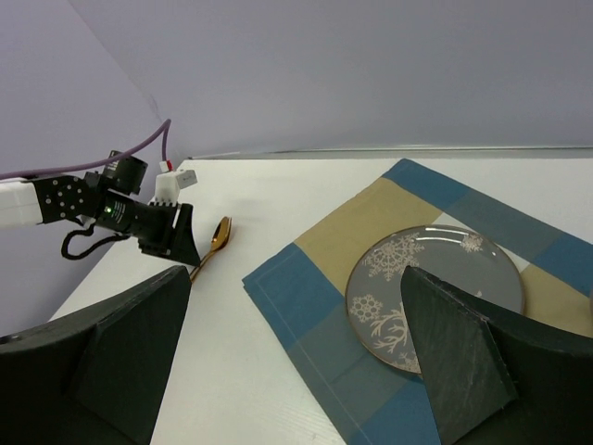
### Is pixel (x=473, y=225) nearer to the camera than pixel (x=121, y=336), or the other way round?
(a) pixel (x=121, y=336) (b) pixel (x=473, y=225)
a

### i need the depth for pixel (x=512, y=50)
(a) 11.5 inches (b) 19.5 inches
b

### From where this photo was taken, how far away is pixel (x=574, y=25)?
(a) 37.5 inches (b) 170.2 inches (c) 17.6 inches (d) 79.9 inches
c

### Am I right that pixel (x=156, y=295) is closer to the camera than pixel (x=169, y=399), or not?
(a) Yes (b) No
a

